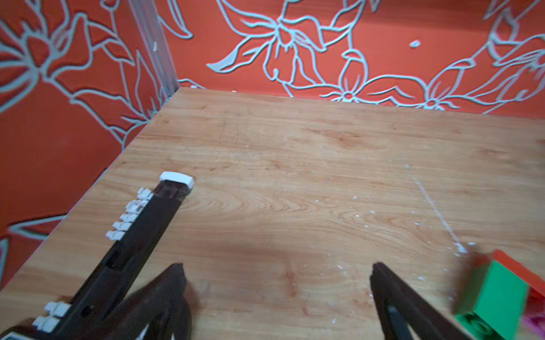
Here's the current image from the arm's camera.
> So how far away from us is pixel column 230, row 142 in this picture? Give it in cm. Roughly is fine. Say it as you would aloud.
Thirty-nine centimetres.
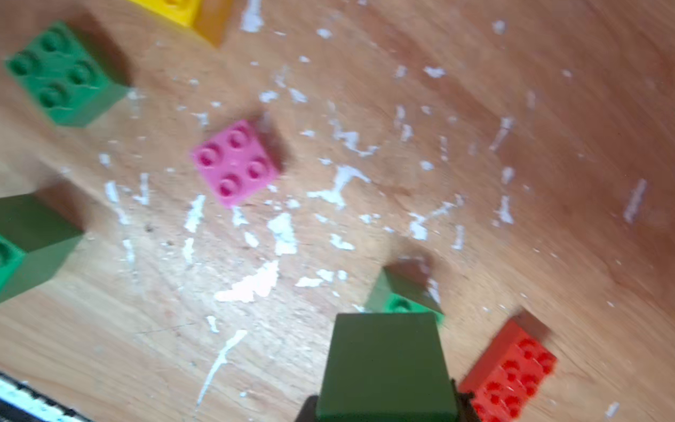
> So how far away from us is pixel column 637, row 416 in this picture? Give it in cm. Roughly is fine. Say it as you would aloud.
Twenty-three centimetres.
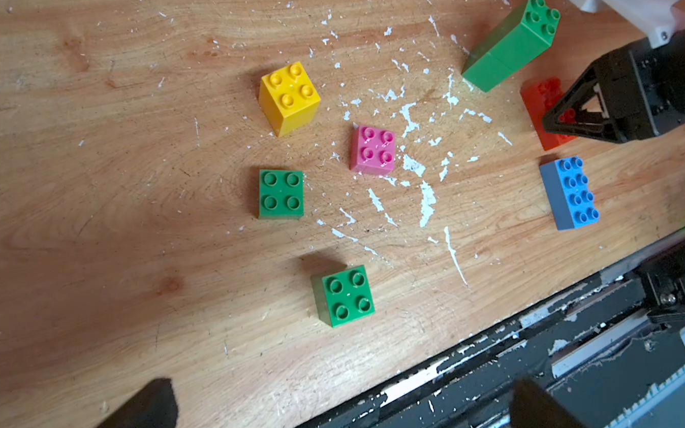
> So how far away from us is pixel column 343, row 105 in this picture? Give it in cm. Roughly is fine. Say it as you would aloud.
Twenty-nine centimetres.
